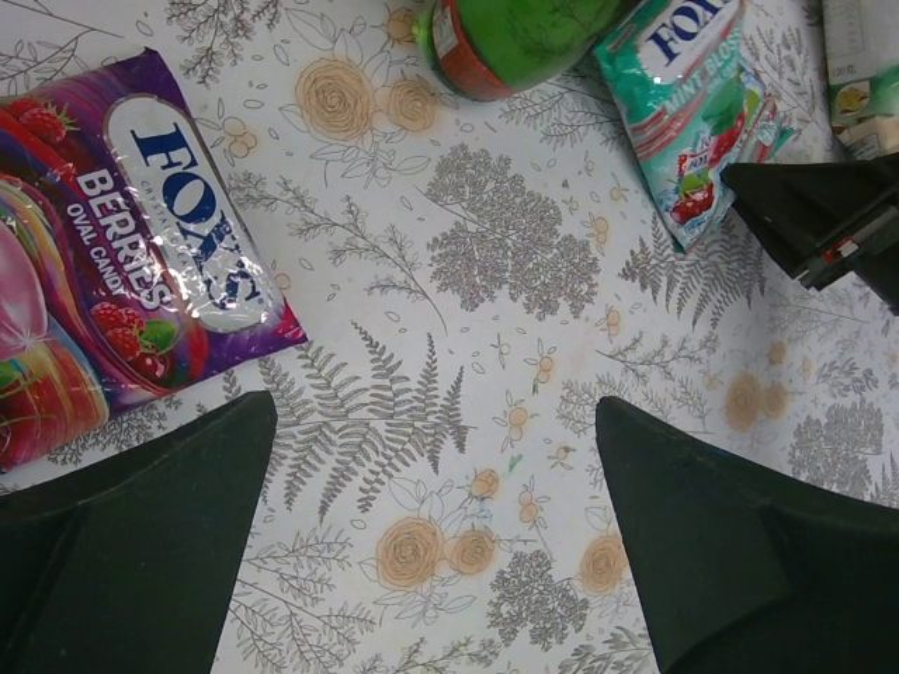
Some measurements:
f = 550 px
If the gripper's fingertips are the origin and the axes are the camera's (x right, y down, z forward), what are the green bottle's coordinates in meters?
[0.026, -0.150, 0.098]
